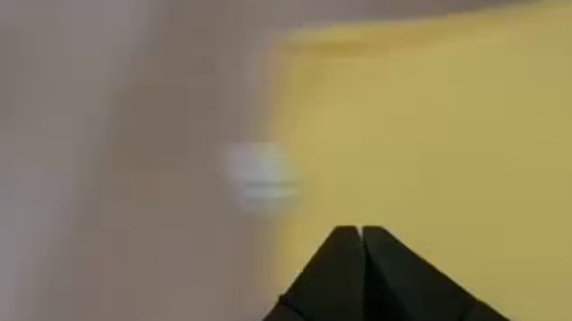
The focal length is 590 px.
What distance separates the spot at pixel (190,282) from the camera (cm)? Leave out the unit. 17.8
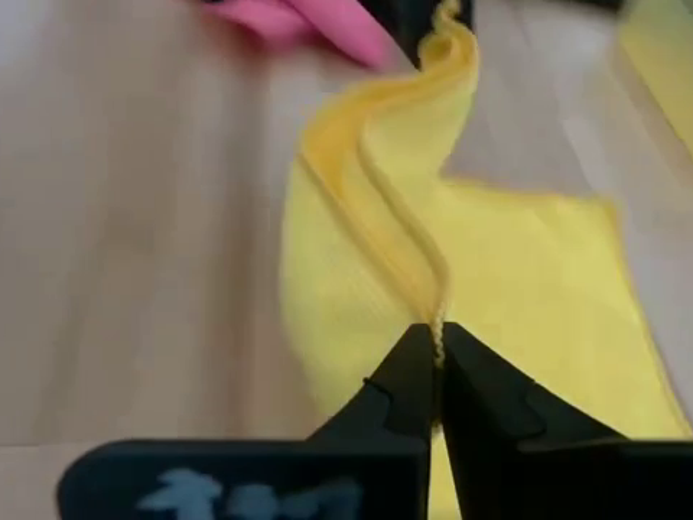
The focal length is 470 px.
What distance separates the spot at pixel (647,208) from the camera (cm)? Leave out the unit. 33.2
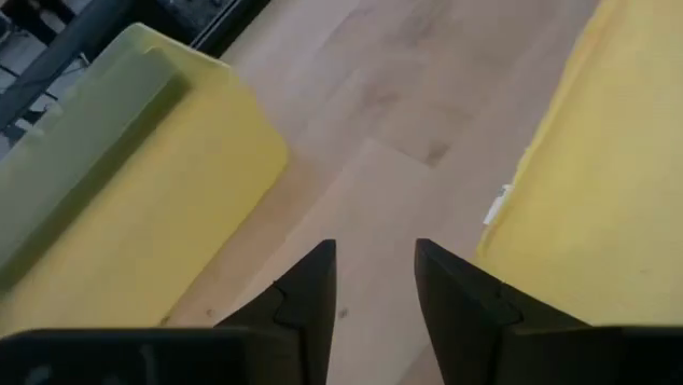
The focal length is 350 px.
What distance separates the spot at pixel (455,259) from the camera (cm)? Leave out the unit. 8.9
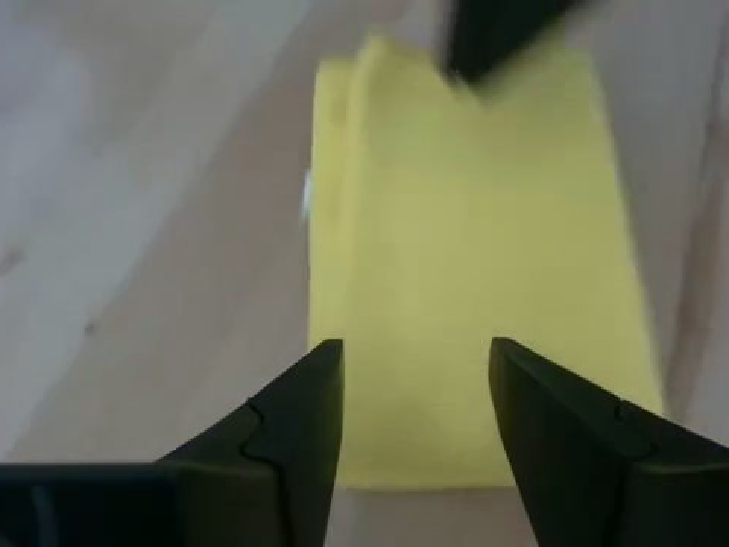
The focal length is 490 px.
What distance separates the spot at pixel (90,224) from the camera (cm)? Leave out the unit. 19.9
